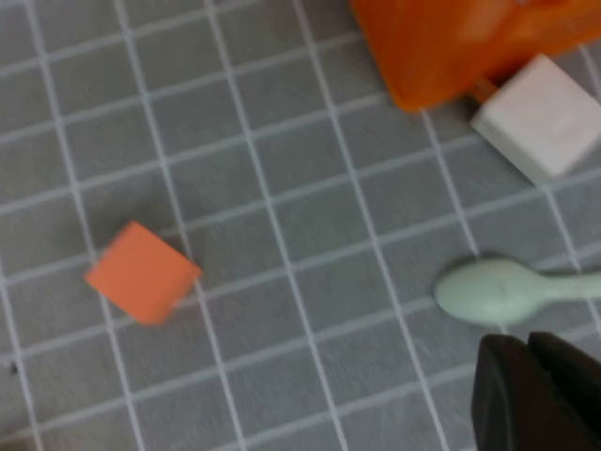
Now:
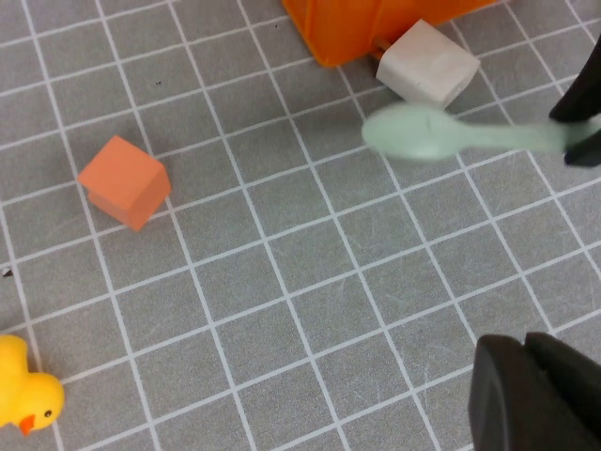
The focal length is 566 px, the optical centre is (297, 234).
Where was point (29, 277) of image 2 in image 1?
[35, 373]
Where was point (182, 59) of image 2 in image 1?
[223, 93]
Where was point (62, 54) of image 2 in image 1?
[78, 83]
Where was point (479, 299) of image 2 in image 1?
hidden
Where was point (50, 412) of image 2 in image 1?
out of view
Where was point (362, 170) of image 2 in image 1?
[438, 252]
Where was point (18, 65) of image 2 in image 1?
[25, 96]
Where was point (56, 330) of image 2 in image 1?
[65, 440]
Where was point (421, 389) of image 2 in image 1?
out of view
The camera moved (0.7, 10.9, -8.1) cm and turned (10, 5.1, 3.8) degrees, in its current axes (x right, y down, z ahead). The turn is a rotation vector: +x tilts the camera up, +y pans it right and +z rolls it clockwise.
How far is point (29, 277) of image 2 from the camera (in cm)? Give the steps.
Same point in image 1: (35, 373)
Lens distortion: small
Corrected for the turn = (35, 373) rotated by (-10, -5.1, -3.8) degrees = (-35, 515)
Shift in y = 515 − 277 = 238 px
Pixels from centre = 515 − 234 = 281 px
Depth = (focal length × move down − pixels from centre × move ahead) ÷ shift = (566 × 10.9 − 281 × (-8.1)) ÷ 238 = (6169.4 − (-2276.1)) ÷ 238 = 8445.5 ÷ 238 = 35.5 cm
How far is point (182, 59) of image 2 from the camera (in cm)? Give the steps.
Same point in image 1: (223, 93)
Lens distortion: small
Corrected for the turn = (223, 93) rotated by (-10, -5.1, -3.8) degrees = (168, 200)
Shift in y = 200 − 59 = 141 px
Pixels from centre = 200 − 234 = -34 px
Depth = (focal length × move down − pixels from centre × move ahead) ÷ shift = (566 × 10.9 − (-34) × (-8.1)) ÷ 141 = (6169.4 − 275.4) ÷ 141 = 5894 ÷ 141 = 41.8 cm
